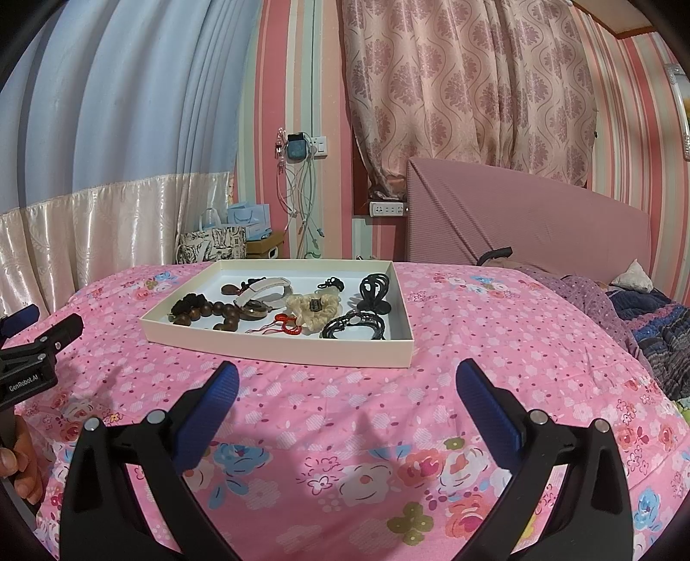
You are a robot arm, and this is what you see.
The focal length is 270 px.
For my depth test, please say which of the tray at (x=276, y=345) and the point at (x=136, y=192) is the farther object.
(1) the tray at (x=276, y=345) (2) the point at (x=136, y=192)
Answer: 2
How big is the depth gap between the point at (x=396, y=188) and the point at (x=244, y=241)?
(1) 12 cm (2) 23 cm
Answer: 2
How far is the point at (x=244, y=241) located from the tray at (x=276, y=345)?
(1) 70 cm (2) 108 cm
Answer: 1
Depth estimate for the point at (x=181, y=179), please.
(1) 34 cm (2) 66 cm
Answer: 2
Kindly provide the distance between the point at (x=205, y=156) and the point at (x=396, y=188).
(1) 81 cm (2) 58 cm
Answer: 1
